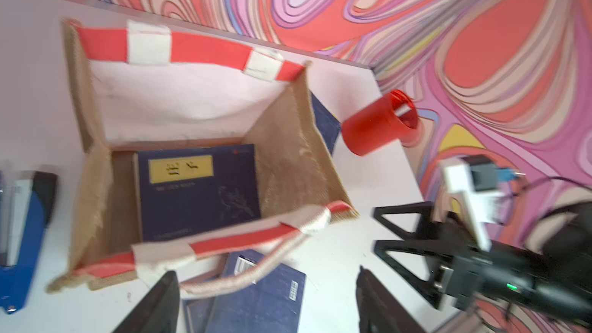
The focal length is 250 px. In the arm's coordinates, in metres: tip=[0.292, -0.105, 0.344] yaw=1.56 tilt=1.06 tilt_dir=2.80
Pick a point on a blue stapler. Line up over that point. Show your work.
Blue stapler: at (10, 267)
Spot straight below the gripper: (143, 289)
Gap right in the image ≈ -0.142 m
Gap up in the image ≈ 0.019 m
Image right, in the arm's axes = (cos(yaw), sin(yaw)) = (cos(1.56), sin(1.56)) = (0.011, 1.000)
Image up, in the arm's axes = (-sin(yaw), cos(yaw)) = (-1.000, 0.011)
Move = gap right * image right + gap up * image up = -0.142 * (0.011, 1.000) + 0.019 * (-1.000, 0.011) = (-0.021, -0.142) m
Goal = tip + move = (0.292, -0.105) + (-0.021, -0.142) = (0.271, -0.247) m
Distance to move = sqrt((-0.021)^2 + (-0.142)^2) = 0.144 m
Already lined up (within 0.02 m)? 0.144 >= 0.02, so no
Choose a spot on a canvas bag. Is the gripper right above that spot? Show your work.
Canvas bag: at (161, 92)
Spot straight below the gripper: (143, 289)
Gap right in the image ≈ -0.040 m (measured parallel to the ground, though from here the point appears right of the landing spot)
Gap up in the image ≈ 0.185 m
Image right, in the arm's axes = (cos(yaw), sin(yaw)) = (cos(1.56), sin(1.56)) = (0.011, 1.000)
Image up, in the arm's axes = (-sin(yaw), cos(yaw)) = (-1.000, 0.011)
Move = gap right * image right + gap up * image up = -0.040 * (0.011, 1.000) + 0.185 * (-1.000, 0.011) = (-0.185, -0.038) m
Goal = tip + move = (0.292, -0.105) + (-0.185, -0.038) = (0.107, -0.143) m
Distance to move = sqrt((-0.185)^2 + (-0.038)^2) = 0.189 m
Lined up (within 0.02 m)? 0.189 >= 0.02, so no
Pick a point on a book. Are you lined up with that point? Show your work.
Book: at (197, 186)
Spot straight below the gripper: (143, 289)
Gap right in the image ≈ 0.042 m
Gap up in the image ≈ 0.129 m
Image right, in the arm's axes = (cos(yaw), sin(yaw)) = (cos(1.56), sin(1.56)) = (0.011, 1.000)
Image up, in the arm's axes = (-sin(yaw), cos(yaw)) = (-1.000, 0.011)
Move = gap right * image right + gap up * image up = 0.042 * (0.011, 1.000) + 0.129 * (-1.000, 0.011) = (-0.129, 0.043) m
Goal = tip + move = (0.292, -0.105) + (-0.129, 0.043) = (0.163, -0.062) m
Distance to move = sqrt((-0.129)^2 + 0.043^2) = 0.136 m
Lined up (within 0.02 m)? 0.136 >= 0.02, so no
